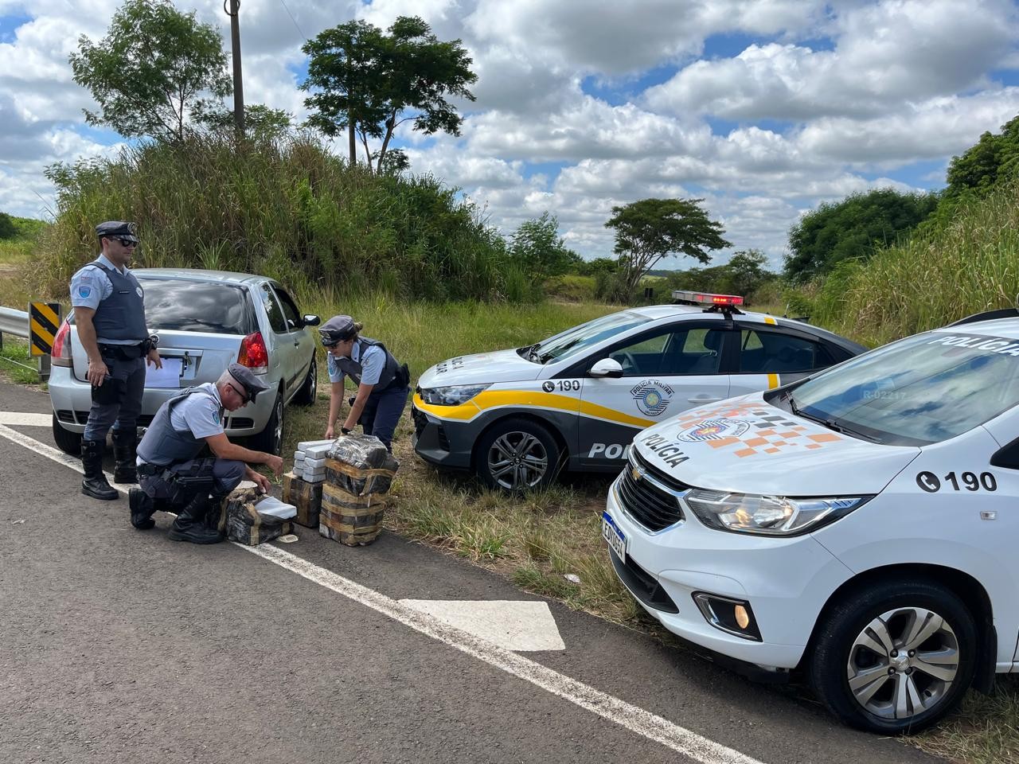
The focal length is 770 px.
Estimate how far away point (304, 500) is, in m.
5.258
